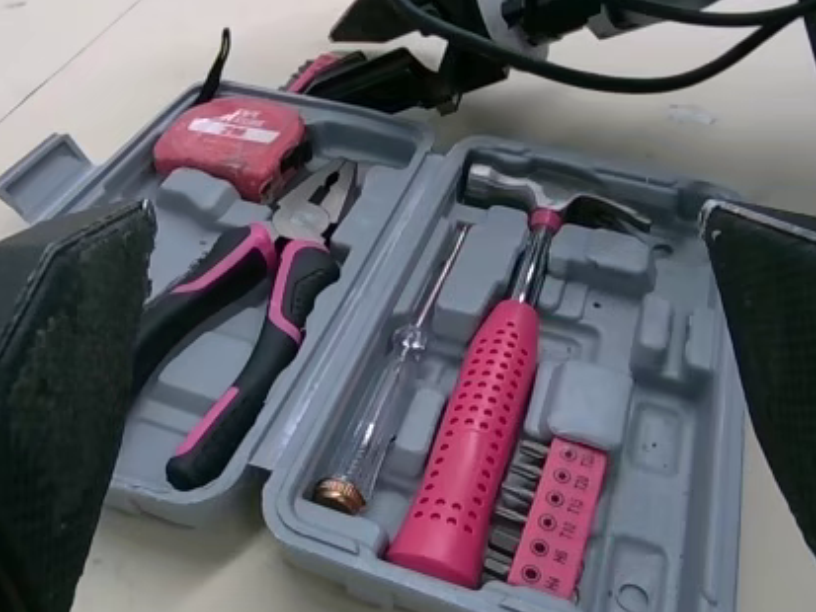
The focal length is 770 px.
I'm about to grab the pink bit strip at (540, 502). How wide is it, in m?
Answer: 0.016 meters
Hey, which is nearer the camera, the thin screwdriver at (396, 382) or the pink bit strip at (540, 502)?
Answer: The pink bit strip
